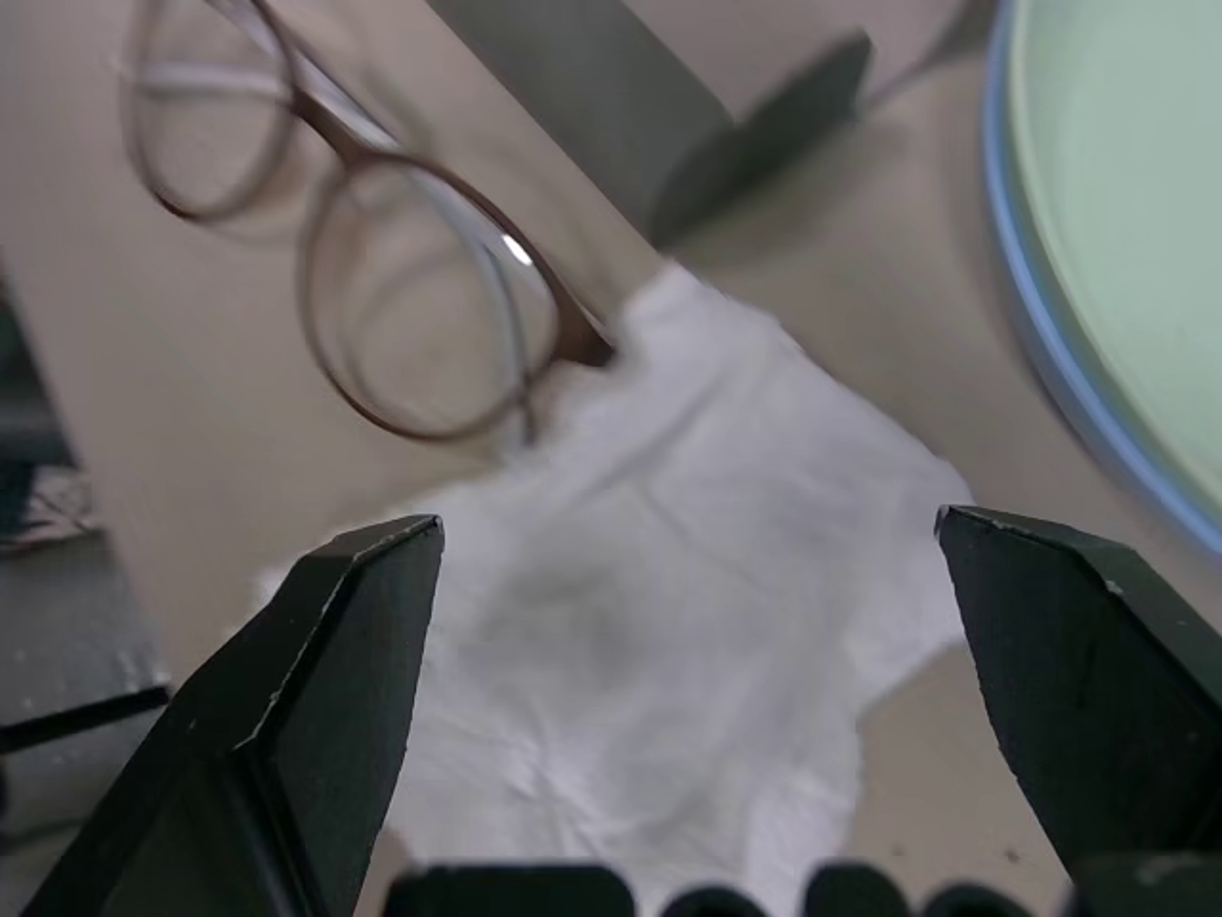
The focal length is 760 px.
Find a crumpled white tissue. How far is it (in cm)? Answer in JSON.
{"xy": [631, 631], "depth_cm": 13.0}
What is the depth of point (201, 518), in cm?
14.1
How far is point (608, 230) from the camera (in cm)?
14.8
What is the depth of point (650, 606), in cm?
13.1
